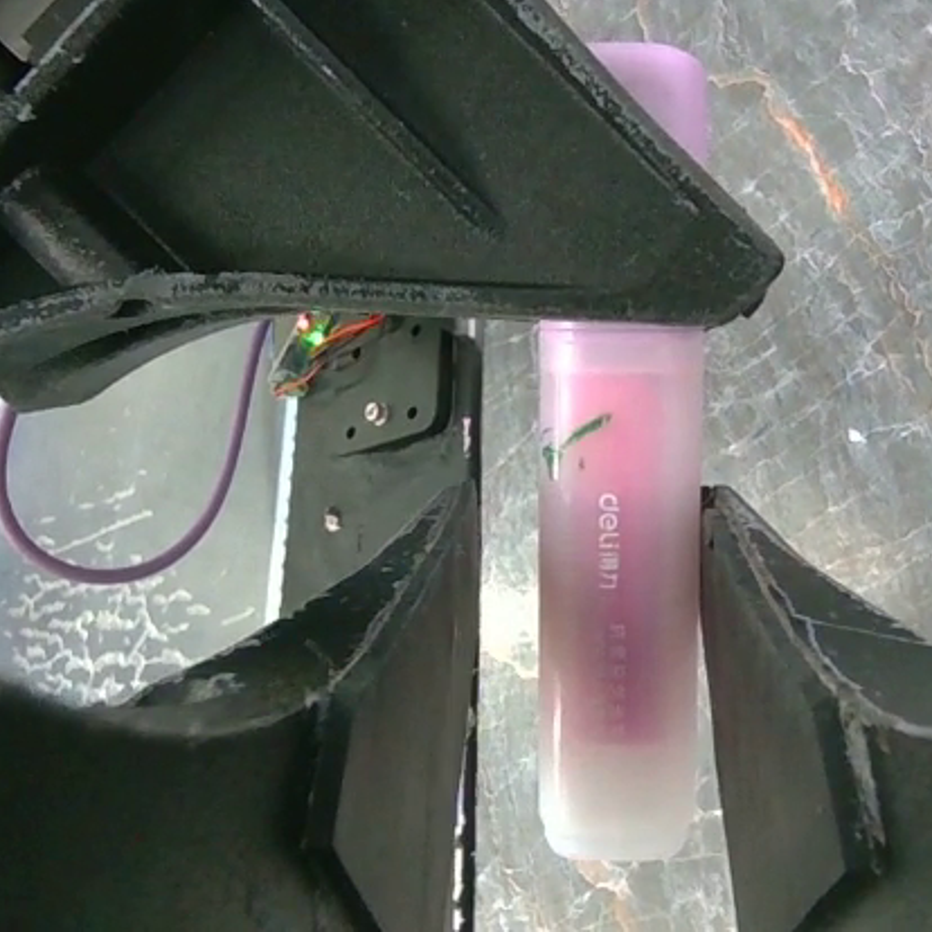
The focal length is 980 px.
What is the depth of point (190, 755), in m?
0.04
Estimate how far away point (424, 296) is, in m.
0.13
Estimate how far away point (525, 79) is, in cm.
12.2
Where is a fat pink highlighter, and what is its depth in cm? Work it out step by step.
Position in the image: (620, 370)
Edges: (621, 325), (621, 858)
Span in pixels = 858 - 325 = 533 px
True span ≈ 7.7 cm
Distance from the camera = focal length × true span / span in pixels = 980 × 7.7 / 533 = 14.2 cm
